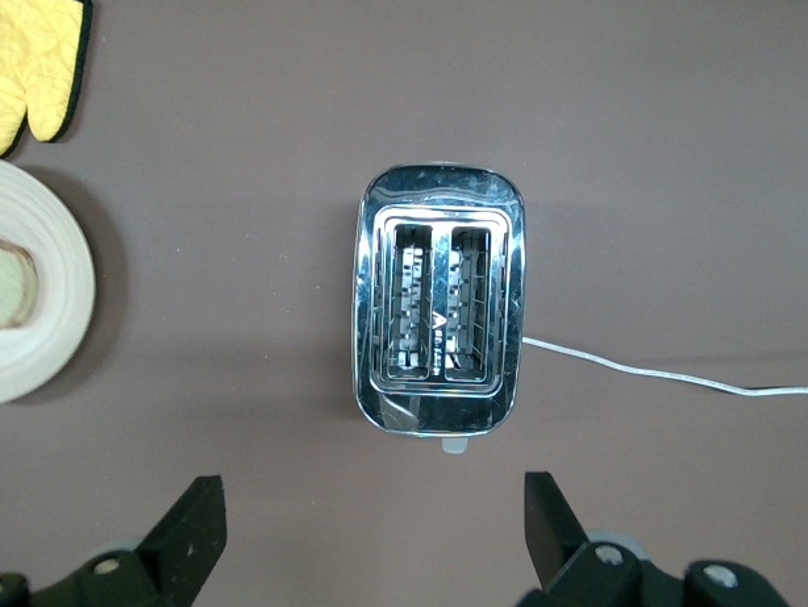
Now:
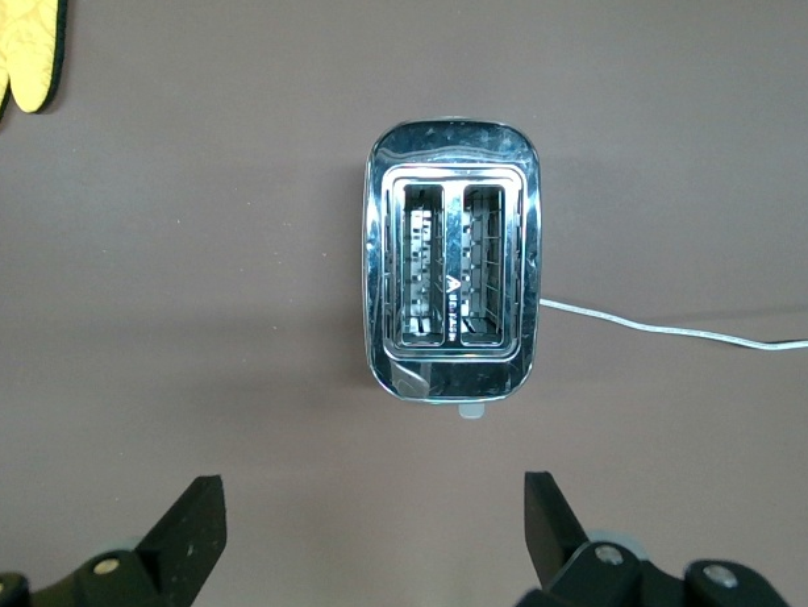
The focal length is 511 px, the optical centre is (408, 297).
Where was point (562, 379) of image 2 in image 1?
[546, 418]
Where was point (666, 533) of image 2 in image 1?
hidden
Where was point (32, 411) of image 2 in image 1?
[19, 431]
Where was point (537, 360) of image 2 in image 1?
[521, 397]
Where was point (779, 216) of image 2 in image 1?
[757, 266]
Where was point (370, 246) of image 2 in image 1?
[360, 281]
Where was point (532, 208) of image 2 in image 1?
[516, 250]
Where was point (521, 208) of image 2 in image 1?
[506, 250]
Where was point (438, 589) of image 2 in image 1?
out of view
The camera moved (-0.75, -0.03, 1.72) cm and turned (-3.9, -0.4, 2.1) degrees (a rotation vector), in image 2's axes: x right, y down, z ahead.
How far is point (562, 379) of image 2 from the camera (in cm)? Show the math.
Match in image 1: (546, 418)
Lens distortion: small
Without the rotation = (546, 418) rotated by (3.9, 0.4, -2.1) degrees = (552, 377)
Shift in x = 552 - 562 = -10 px
Pixels from centre = 552 - 408 = 144 px
Depth = (focal length * move right - pixels from centre * move ahead) / shift = (511 * (-0.75) - 144 * 1.72) / (-10) = (-383.25 - 247.68) / (-10) = -630.93 / (-10) = 63.1 cm
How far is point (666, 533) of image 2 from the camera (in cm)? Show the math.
Match in image 1: hidden, so can't triangulate
Depth by eye ≈ 65.8 cm
